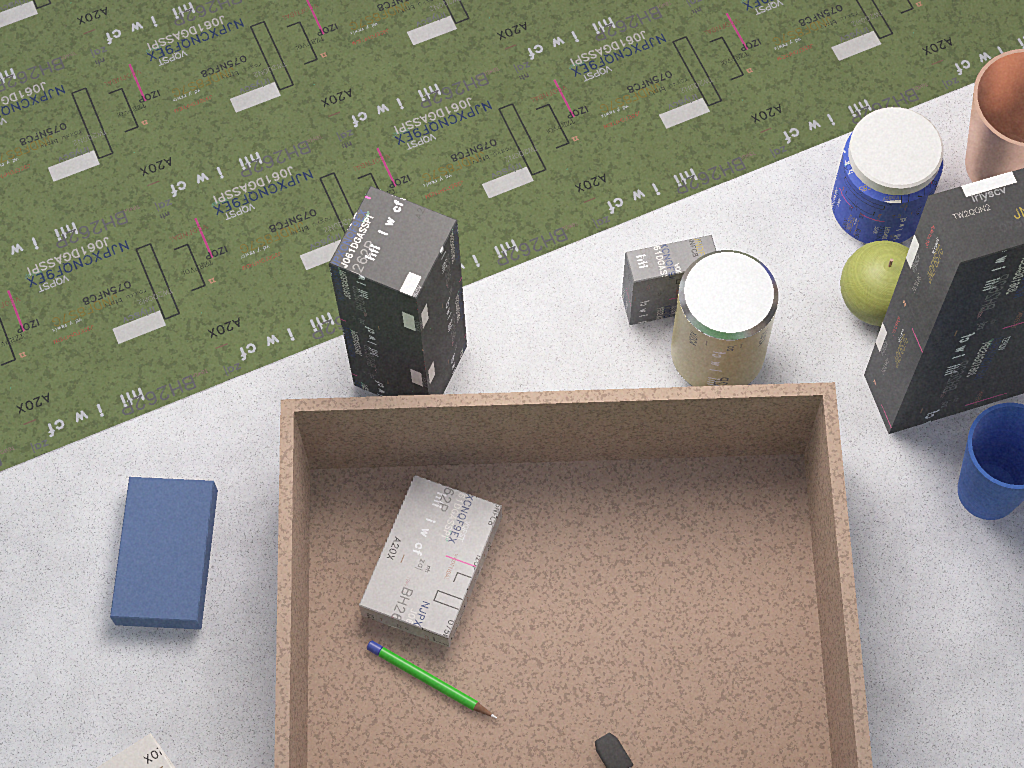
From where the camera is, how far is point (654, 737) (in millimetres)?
1515

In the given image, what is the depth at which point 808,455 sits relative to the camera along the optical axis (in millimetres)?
1576

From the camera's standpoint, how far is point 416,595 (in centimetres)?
153.2

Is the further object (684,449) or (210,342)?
(210,342)

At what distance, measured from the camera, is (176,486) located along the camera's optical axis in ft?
5.169

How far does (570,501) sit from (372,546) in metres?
0.155

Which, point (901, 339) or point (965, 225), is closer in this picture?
point (965, 225)

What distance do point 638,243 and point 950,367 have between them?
291 millimetres

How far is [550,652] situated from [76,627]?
356 mm

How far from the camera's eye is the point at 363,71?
8.347ft

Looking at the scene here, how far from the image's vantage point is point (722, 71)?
253.8 centimetres

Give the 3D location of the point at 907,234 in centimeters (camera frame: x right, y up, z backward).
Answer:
(31.6, 11.9, -165.9)

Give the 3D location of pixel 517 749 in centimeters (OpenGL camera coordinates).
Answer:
(0.4, -26.6, -151.3)

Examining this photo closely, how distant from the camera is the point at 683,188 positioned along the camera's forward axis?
8.119ft

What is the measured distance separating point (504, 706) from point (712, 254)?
36.9 centimetres

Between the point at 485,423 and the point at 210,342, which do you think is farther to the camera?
the point at 210,342

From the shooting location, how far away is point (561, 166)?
2.489 meters
